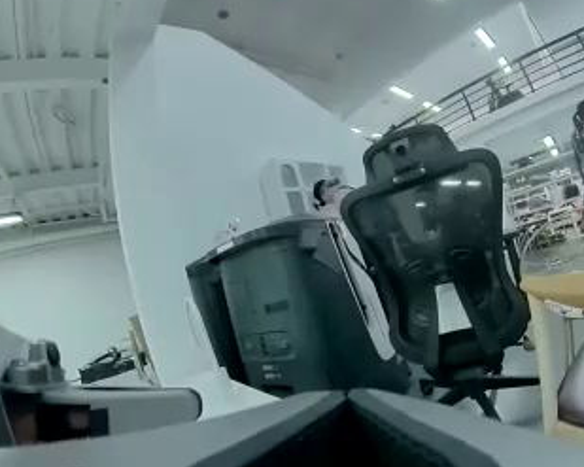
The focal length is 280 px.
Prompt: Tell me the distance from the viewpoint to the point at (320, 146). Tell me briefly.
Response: The range from the camera to the point at (320, 146) is 3441 millimetres.

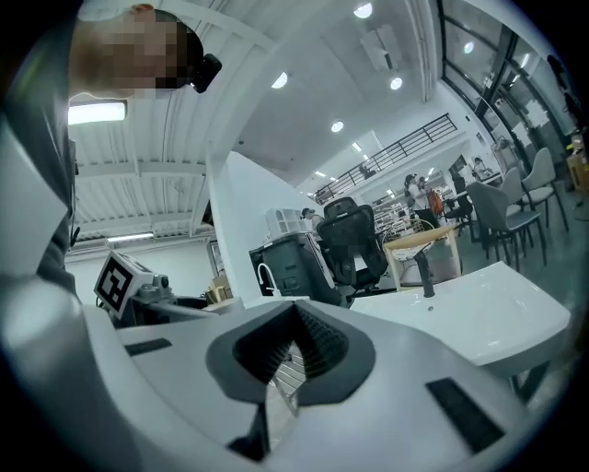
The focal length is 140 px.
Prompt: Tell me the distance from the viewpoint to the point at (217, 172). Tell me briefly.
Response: The range from the camera to the point at (217, 172) is 1579 millimetres.

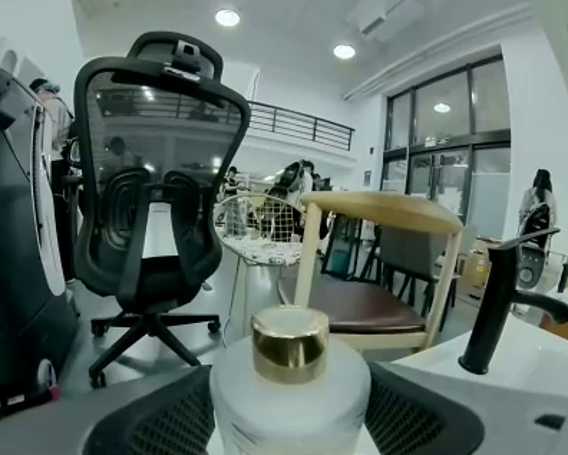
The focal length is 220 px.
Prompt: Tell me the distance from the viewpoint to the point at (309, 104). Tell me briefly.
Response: The range from the camera to the point at (309, 104) is 6008 millimetres.

